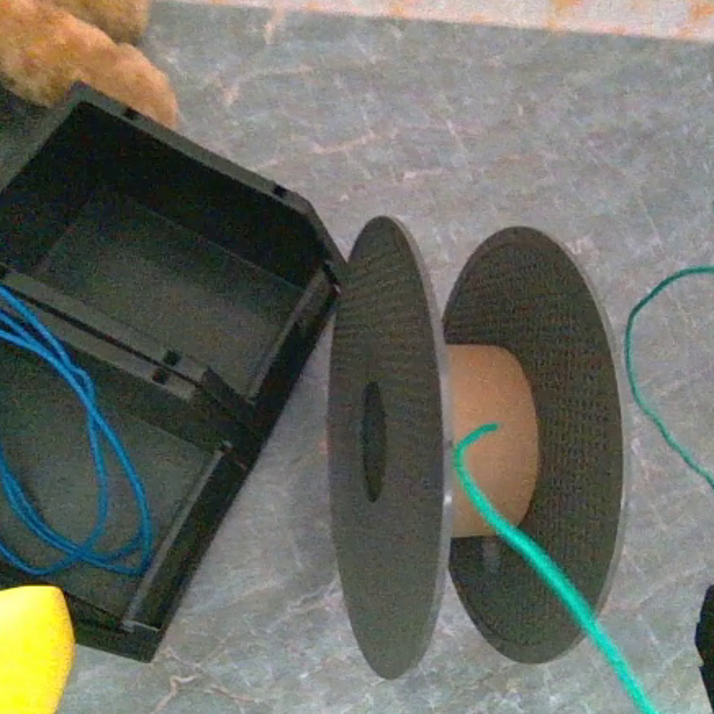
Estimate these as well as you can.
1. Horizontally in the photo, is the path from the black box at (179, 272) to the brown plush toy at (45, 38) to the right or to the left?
left
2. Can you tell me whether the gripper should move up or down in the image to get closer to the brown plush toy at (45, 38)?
up
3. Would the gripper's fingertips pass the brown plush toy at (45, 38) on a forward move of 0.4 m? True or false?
true
